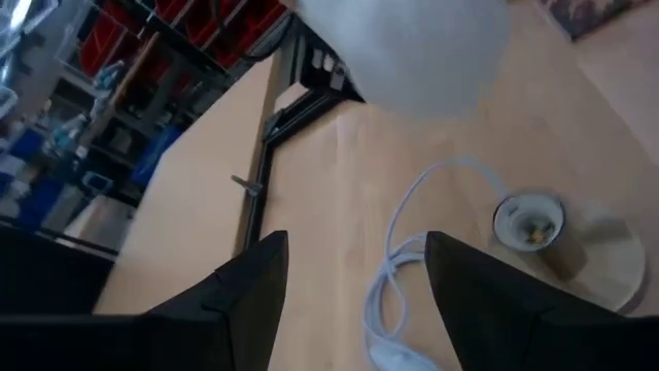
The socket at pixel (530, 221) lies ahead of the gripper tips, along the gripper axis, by 158 millimetres.
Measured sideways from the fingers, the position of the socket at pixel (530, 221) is 157 millimetres to the right.
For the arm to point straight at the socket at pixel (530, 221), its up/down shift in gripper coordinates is 66 millimetres down.
